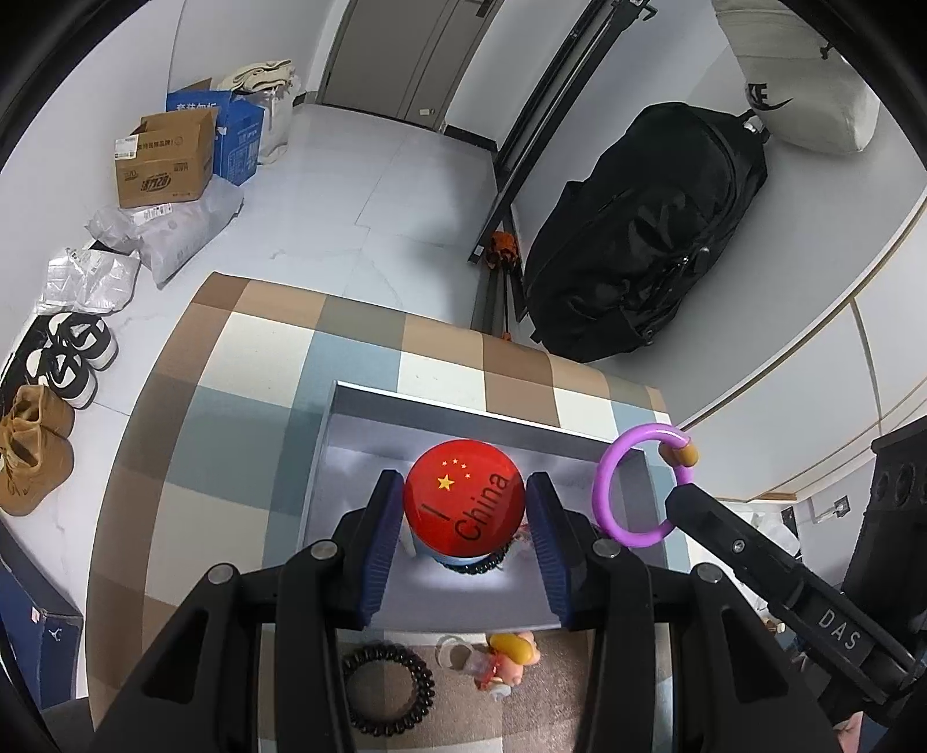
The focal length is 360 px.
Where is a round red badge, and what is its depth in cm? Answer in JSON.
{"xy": [464, 501], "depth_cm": 11.4}
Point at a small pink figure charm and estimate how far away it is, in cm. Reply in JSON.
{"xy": [510, 655], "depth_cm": 14.5}
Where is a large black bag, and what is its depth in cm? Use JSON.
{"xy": [643, 232], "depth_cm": 36.0}
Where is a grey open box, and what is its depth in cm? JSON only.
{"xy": [406, 403], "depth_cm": 15.8}
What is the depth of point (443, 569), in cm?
17.7
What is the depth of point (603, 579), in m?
0.068
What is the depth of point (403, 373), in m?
0.241
